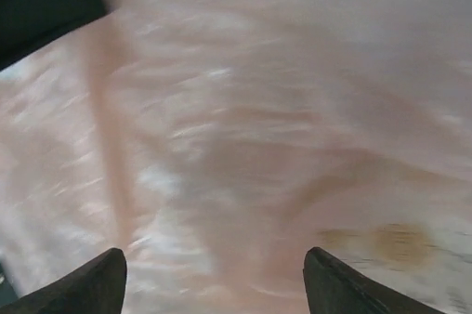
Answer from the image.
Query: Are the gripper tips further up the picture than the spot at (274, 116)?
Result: No.
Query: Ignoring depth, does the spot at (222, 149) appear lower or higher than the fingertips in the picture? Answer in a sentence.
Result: In the picture, the spot at (222, 149) appears higher than the fingertips.
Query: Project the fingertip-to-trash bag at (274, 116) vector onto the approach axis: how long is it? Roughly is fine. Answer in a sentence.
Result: For the fingertips to be even with the trash bag, the arm must advance 0.09 m.
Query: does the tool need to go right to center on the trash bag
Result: yes
